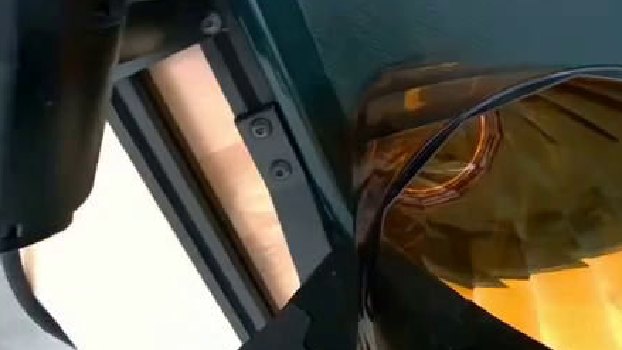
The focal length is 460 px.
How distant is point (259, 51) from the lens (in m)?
0.202

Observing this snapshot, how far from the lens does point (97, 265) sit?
280mm

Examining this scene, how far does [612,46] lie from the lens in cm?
19.9

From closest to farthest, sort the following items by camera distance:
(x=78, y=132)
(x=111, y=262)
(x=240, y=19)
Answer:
(x=78, y=132)
(x=240, y=19)
(x=111, y=262)

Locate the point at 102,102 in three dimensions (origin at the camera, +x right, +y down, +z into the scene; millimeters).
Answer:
(-40, -14, 89)

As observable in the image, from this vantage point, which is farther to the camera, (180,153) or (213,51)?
(180,153)

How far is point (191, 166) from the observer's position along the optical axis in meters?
0.238

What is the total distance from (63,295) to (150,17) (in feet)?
0.732

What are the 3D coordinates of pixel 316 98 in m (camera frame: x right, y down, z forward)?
(0.003, -0.035, 0.209)

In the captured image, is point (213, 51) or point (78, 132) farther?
point (213, 51)

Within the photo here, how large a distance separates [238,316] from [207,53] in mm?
153

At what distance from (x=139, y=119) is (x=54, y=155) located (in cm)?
15.3

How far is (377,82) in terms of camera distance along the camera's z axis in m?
0.207

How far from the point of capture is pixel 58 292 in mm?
293

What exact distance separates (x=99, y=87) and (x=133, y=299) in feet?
0.770

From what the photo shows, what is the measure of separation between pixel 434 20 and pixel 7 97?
0.583 feet

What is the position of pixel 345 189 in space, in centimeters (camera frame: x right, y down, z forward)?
(1.6, 0.7, 21.8)

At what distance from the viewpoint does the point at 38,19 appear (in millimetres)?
67

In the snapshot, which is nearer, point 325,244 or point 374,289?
point 374,289

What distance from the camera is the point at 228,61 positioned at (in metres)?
0.207

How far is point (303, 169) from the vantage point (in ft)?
0.723

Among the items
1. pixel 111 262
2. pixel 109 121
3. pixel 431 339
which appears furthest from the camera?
pixel 111 262
